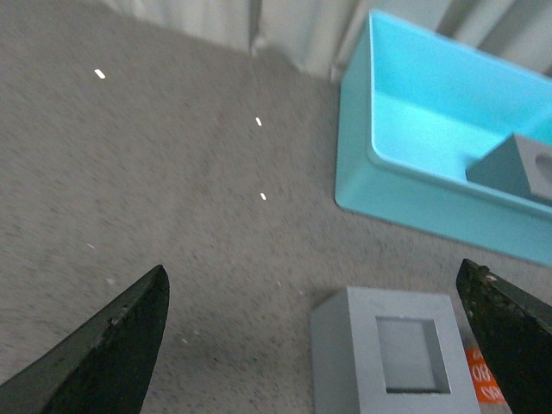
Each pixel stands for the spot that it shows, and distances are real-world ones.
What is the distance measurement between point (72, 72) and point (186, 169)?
0.582ft

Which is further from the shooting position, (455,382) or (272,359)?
(272,359)

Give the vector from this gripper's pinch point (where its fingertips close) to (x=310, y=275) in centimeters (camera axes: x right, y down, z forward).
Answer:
(2.3, 4.3, 23.1)

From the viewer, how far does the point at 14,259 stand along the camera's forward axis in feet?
0.887

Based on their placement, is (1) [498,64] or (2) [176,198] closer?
(2) [176,198]

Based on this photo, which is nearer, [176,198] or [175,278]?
[175,278]

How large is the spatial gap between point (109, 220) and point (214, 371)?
0.159 metres

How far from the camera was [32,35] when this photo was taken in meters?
0.392

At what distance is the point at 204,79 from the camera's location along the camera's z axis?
432 mm

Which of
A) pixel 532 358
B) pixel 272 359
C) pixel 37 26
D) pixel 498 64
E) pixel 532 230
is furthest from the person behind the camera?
pixel 498 64

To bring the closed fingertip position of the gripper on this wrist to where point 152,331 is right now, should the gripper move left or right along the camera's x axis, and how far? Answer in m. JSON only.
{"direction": "left", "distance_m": 0.042}

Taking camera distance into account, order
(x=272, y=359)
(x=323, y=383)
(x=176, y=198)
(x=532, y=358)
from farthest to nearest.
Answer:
1. (x=176, y=198)
2. (x=272, y=359)
3. (x=323, y=383)
4. (x=532, y=358)

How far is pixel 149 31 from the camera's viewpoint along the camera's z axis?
45.1 cm

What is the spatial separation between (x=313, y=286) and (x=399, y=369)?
0.108 meters

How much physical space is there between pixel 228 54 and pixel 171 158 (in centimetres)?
19.9

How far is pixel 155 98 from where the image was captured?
39.5 cm

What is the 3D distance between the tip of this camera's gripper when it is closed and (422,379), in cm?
19.8

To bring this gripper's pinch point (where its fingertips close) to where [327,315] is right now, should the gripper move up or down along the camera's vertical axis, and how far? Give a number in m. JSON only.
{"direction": "down", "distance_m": 0.064}

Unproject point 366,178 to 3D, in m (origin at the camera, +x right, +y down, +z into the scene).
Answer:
(0.086, -0.032, 0.325)

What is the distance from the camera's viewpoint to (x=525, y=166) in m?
0.379

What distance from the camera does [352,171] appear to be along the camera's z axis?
1.119ft

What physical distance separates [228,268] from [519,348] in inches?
10.09

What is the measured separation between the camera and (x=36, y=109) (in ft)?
1.128

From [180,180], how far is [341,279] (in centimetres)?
18.8

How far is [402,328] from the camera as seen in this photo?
25.7cm

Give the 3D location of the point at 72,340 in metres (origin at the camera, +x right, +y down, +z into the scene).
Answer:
(-0.041, 0.026, 0.069)

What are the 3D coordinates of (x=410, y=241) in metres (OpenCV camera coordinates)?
(0.153, 0.033, 0.390)
